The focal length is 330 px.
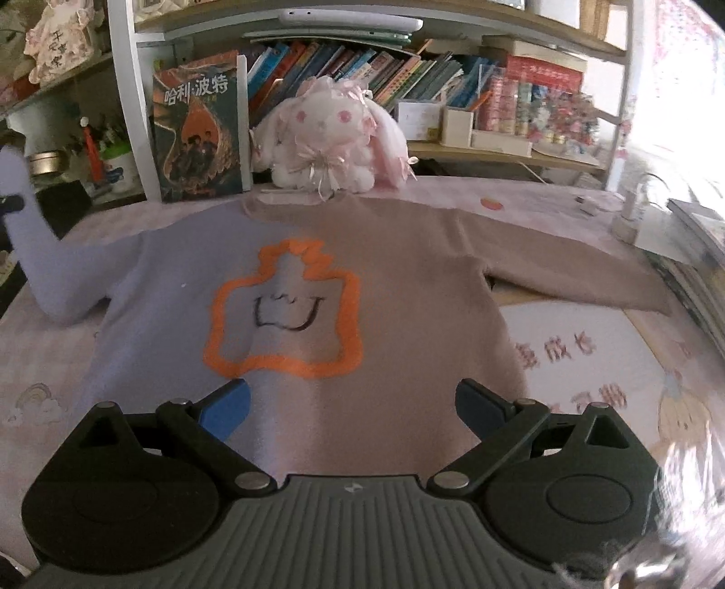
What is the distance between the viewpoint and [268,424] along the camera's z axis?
202 millimetres

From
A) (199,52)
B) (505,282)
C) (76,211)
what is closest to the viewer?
(505,282)

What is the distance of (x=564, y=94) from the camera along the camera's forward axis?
0.497 metres

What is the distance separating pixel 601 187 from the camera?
1.895 feet

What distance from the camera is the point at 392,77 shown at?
51.0 centimetres

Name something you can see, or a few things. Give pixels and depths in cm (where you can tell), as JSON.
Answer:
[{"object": "sweater", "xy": [294, 317], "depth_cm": 28.8}, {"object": "table", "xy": [40, 363]}]

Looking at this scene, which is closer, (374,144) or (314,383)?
(314,383)

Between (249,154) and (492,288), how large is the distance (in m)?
0.410

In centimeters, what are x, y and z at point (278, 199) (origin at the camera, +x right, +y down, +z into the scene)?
(-10.6, -15.1, 47.7)

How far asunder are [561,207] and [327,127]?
40.1cm

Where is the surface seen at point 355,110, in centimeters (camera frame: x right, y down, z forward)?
(0.7, -26.3, 41.4)

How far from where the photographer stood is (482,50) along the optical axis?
544 millimetres

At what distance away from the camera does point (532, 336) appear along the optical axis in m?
0.274

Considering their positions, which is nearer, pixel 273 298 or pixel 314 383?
pixel 314 383

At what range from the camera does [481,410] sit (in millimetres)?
103

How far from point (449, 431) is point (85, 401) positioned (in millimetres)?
291

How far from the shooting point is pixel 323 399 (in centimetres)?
23.0

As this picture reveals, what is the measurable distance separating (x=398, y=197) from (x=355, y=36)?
0.285m
